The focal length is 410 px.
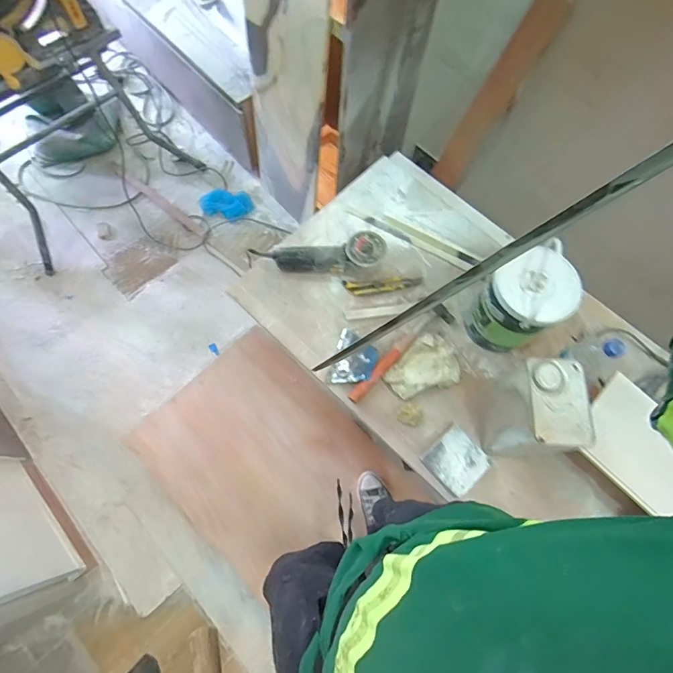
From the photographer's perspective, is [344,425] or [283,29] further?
[344,425]

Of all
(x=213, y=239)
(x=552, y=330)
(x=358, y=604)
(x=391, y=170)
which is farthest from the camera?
(x=213, y=239)

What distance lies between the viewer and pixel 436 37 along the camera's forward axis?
1183 mm

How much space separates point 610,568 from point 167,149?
2.009 metres

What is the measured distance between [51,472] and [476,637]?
156.1 centimetres

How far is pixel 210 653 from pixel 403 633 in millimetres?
319

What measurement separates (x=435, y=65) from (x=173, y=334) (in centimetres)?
129.1

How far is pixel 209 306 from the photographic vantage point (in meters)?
1.637

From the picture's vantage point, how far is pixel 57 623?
126.9cm

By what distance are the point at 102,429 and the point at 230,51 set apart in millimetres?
1459

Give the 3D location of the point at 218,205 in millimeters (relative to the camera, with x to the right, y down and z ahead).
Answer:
(-508, -563, 1773)

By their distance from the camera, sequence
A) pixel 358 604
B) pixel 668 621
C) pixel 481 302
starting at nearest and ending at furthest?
pixel 668 621 → pixel 358 604 → pixel 481 302

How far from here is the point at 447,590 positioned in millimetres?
304

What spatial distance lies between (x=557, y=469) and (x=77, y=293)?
1.737m

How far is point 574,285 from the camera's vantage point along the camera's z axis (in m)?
0.840

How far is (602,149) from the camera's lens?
1.070 metres

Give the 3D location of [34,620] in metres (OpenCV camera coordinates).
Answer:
(-0.917, 0.862, 1.253)

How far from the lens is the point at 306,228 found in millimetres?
1105

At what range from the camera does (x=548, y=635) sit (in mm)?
222

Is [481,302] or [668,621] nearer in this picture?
[668,621]

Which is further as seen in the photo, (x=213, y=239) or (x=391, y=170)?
(x=213, y=239)

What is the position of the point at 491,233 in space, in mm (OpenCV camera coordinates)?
(423, -282, 1130)

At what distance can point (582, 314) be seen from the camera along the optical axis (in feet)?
3.524
